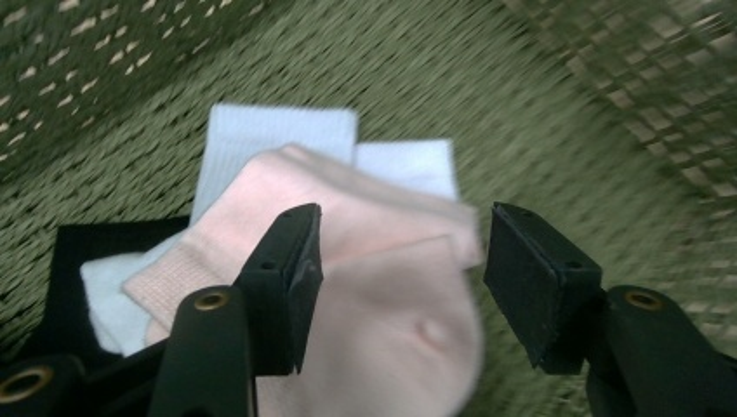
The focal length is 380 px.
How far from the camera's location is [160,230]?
0.169m

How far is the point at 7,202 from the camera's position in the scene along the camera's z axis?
169mm

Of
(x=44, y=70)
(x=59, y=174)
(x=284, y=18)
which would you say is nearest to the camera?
(x=44, y=70)

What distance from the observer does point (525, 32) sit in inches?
8.95

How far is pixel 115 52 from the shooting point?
0.543 feet

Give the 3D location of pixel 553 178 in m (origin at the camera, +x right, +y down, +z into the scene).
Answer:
(0.102, -0.017, 0.207)

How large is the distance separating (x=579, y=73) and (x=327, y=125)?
6.08 inches

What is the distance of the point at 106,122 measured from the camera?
7.18 inches

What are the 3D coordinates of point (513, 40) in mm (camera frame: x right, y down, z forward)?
(87, -101, 225)

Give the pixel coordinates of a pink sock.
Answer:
(381, 216)

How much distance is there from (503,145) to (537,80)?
0.049 metres

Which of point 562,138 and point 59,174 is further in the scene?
point 562,138

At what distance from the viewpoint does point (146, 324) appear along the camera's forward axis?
140mm

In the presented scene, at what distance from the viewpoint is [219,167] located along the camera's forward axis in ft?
0.579

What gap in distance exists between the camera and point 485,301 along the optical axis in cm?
18.7

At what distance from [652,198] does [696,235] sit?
0.089 feet

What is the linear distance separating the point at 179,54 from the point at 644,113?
251 mm

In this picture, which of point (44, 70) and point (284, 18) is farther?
point (284, 18)
